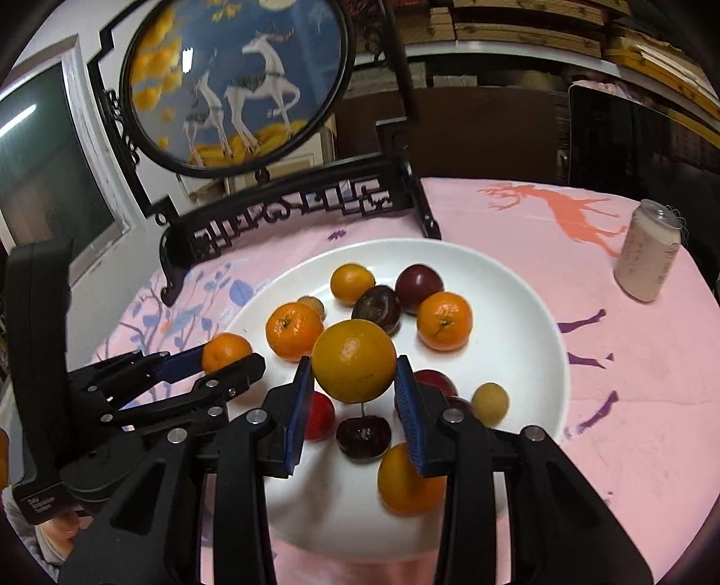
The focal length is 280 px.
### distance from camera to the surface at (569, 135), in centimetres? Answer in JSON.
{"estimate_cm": 60.1}

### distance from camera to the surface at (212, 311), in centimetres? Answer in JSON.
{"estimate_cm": 29.6}

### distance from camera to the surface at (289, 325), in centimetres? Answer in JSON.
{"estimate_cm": 19.8}

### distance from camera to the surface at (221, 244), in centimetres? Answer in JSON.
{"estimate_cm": 38.1}

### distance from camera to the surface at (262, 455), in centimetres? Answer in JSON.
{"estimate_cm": 6.3}

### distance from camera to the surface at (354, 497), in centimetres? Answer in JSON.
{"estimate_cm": 12.9}

